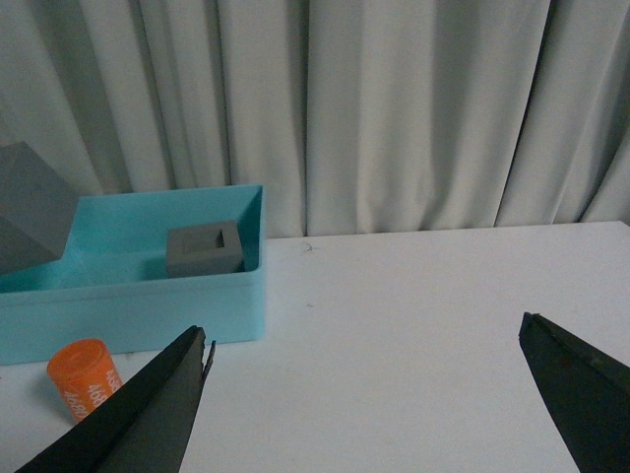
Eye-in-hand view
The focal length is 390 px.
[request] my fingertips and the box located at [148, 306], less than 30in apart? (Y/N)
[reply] Y
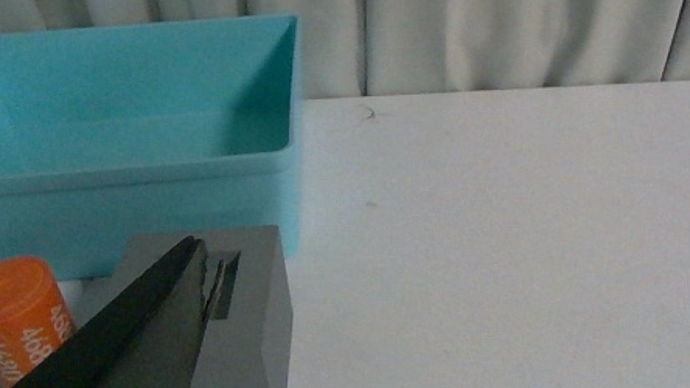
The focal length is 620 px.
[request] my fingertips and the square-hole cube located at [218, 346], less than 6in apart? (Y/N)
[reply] N
